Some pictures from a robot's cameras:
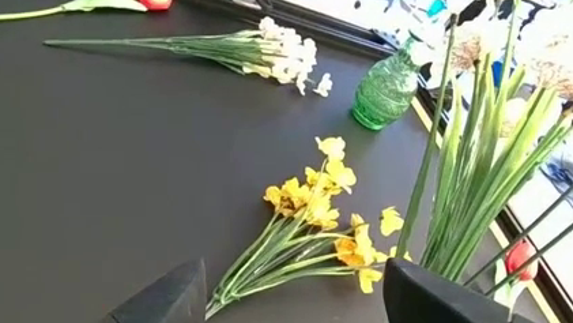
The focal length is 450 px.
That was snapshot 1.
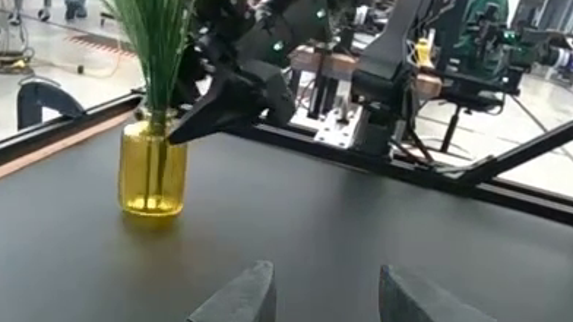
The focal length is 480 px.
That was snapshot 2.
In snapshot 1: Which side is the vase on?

right

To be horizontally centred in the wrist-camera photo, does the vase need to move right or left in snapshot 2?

right

